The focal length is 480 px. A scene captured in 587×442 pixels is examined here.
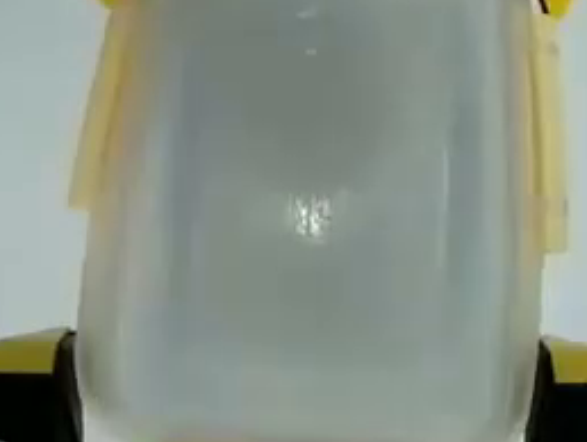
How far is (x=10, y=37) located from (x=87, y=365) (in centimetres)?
17.0

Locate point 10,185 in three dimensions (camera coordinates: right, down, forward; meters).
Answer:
(-0.121, -0.010, 0.182)

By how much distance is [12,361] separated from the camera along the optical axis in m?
0.085

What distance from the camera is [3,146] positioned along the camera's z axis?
18.4 centimetres

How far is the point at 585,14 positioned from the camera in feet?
0.584

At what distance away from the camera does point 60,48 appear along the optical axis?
188mm

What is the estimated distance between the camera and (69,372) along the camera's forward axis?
0.093 meters

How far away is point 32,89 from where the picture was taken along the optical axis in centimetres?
18.6

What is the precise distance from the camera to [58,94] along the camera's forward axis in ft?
0.607

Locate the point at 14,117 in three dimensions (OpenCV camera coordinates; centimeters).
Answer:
(-12.4, -4.1, 18.5)

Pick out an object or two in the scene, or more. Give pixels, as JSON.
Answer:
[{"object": "container", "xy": [312, 169]}]

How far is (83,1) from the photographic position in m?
0.189

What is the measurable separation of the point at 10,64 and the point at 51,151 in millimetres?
53
